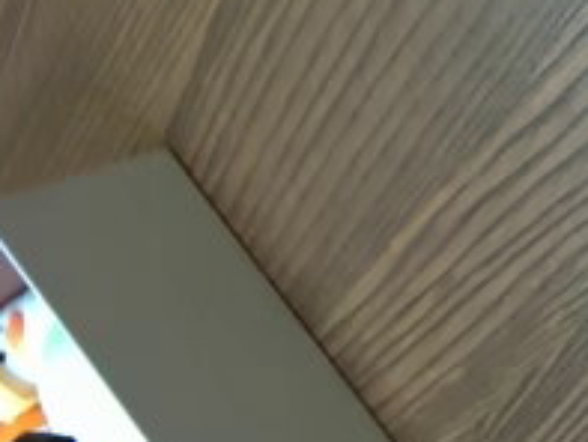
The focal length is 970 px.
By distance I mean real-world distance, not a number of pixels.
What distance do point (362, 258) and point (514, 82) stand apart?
0.337 ft

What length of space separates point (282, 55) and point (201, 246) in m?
0.09

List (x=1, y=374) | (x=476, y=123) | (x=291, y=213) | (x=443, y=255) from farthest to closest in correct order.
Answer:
(x=1, y=374) > (x=291, y=213) > (x=443, y=255) > (x=476, y=123)

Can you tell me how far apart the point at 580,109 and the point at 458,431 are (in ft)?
0.48

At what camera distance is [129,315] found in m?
0.38

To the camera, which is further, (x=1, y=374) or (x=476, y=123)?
(x=1, y=374)

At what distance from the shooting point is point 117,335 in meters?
0.37

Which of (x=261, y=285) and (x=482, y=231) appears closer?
(x=482, y=231)

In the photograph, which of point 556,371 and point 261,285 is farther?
point 261,285

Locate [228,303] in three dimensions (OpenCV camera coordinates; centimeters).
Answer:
(-2.3, 3.2, 40.9)

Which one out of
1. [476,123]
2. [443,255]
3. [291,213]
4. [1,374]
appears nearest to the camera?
[476,123]

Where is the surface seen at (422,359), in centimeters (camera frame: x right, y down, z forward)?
(5.2, 5.5, 38.9)

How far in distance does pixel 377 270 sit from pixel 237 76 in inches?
3.85

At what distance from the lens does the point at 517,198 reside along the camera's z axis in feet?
1.11

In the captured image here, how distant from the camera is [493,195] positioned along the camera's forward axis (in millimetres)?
346

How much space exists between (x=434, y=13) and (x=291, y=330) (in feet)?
0.49

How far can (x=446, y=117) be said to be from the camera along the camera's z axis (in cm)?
34.9

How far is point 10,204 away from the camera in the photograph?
0.39 metres

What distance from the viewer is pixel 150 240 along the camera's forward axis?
0.41m

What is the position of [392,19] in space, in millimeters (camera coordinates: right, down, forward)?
(36, -73, 352)

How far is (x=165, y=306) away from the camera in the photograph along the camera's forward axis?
0.39 m

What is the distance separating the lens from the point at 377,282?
0.39 meters
